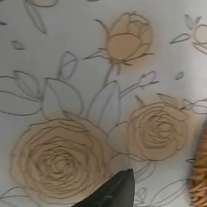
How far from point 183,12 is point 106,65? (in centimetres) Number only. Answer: 3.6
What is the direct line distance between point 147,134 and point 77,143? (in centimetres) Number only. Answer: 2.9
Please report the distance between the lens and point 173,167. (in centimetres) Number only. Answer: 15.1
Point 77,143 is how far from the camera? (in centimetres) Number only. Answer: 14.5
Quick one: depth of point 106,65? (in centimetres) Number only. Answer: 13.8
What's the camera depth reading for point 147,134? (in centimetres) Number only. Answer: 14.6
